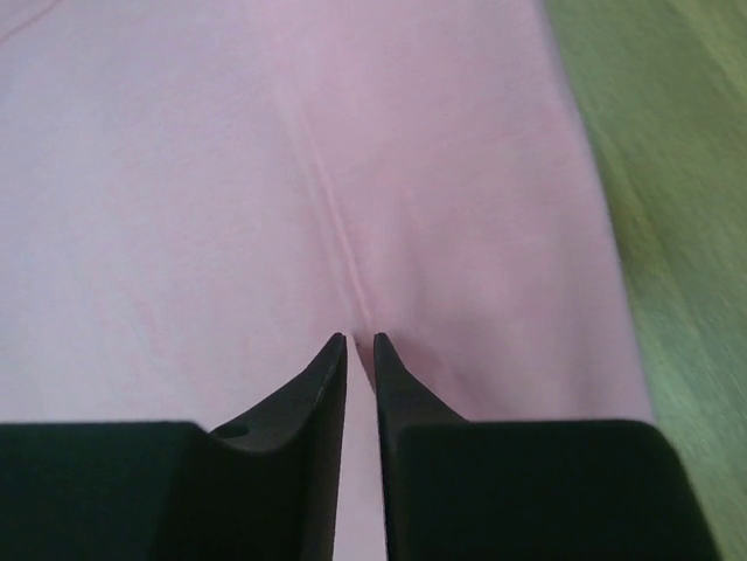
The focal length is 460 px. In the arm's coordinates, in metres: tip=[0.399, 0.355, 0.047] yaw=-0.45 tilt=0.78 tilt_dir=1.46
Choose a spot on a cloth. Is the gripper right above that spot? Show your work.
Cloth: at (242, 180)
Where the gripper would land: (379, 328)
Error right in the picture ≈ -0.054 m
Error up in the picture ≈ 0.055 m
Picture right, in the arm's axes = (cos(yaw), sin(yaw)) = (cos(-0.45), sin(-0.45)) = (0.900, -0.435)
Picture up, in the arm's axes = (-sin(yaw), cos(yaw)) = (0.435, 0.900)
Move = error right * picture right + error up * picture up = -0.054 * (0.900, -0.435) + 0.055 * (0.435, 0.900) = (-0.025, 0.073) m
Target = tip + move = (0.399, 0.355) + (-0.025, 0.073) = (0.374, 0.428) m
Distance to move = sqrt((-0.025)^2 + 0.073^2) = 0.077 m
Lined up (within 0.02 m)? 0.077 >= 0.02, so no
